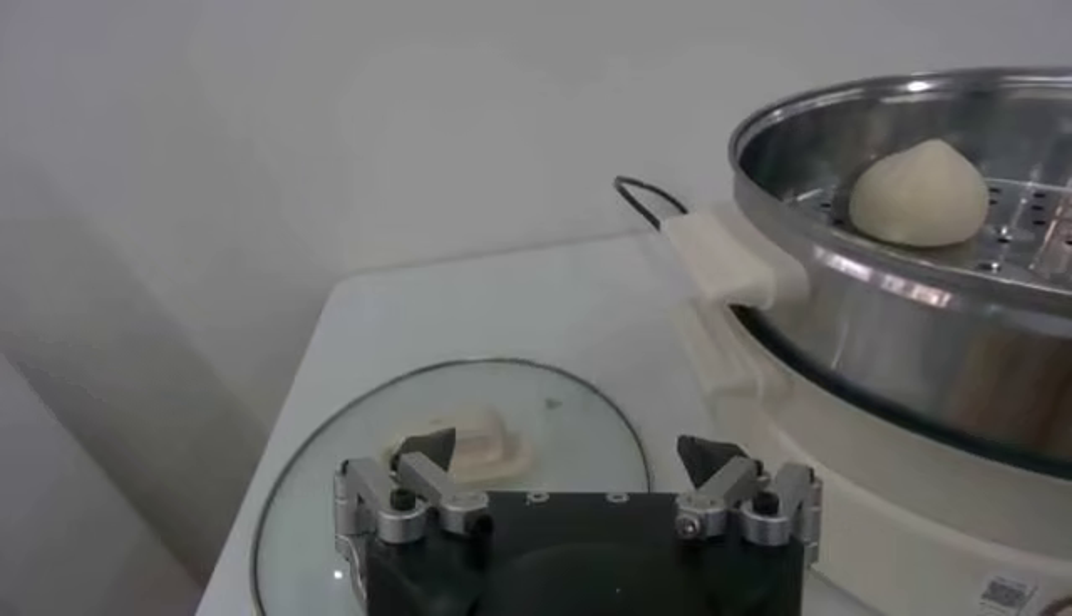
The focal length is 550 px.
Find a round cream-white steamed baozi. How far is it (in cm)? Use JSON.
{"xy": [917, 205], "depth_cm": 31.9}
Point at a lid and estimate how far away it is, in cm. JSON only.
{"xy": [566, 426], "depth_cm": 43.1}
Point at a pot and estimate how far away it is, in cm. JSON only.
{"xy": [928, 332], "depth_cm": 19.9}
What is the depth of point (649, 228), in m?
0.69
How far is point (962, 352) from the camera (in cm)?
19.4
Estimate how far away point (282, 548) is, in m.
0.37
